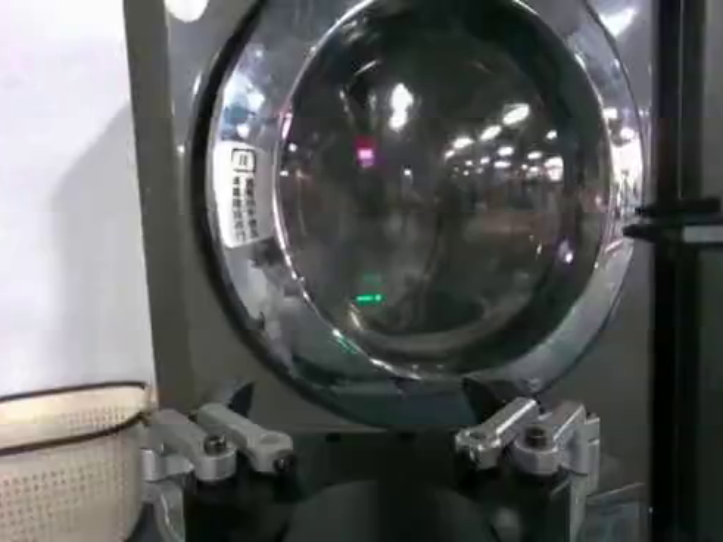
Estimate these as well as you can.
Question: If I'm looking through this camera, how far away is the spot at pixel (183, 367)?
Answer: 19.7in.

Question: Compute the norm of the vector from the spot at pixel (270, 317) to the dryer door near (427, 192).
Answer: 9.7in.

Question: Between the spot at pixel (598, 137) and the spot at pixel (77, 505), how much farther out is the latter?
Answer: 4.6in.

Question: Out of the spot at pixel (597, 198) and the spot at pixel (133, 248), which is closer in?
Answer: The spot at pixel (597, 198).

